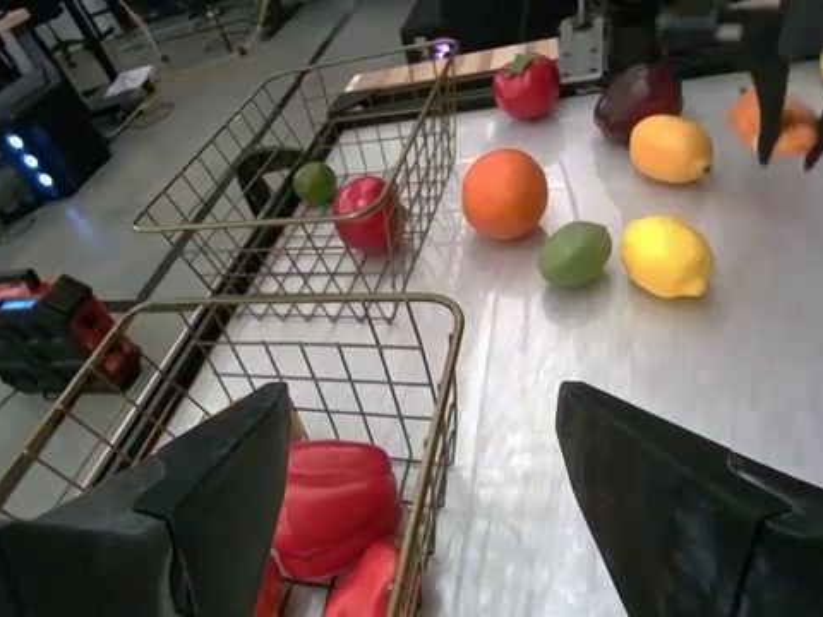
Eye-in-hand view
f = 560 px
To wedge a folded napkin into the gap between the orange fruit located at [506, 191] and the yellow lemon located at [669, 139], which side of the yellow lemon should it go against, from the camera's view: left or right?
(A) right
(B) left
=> (B) left
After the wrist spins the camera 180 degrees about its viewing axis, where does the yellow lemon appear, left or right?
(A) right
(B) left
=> (B) left
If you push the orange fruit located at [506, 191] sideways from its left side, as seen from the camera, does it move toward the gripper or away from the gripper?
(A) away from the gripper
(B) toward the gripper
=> (A) away from the gripper
